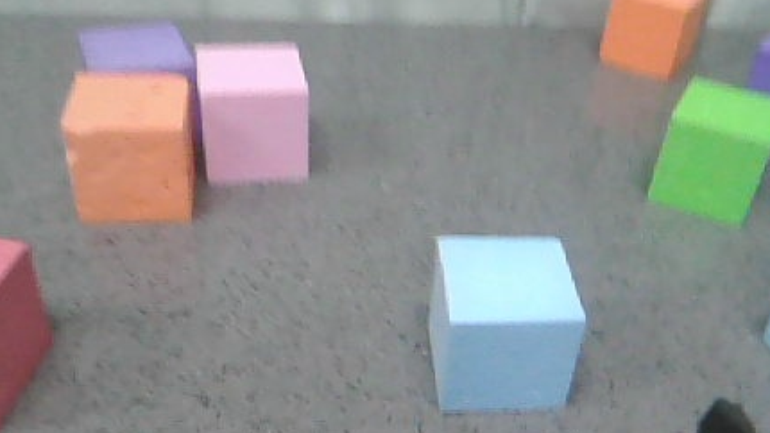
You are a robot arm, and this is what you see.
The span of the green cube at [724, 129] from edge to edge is 2.3 inches.
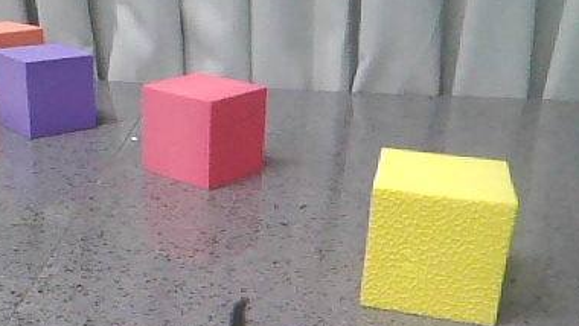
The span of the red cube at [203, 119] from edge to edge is 3.3 inches.
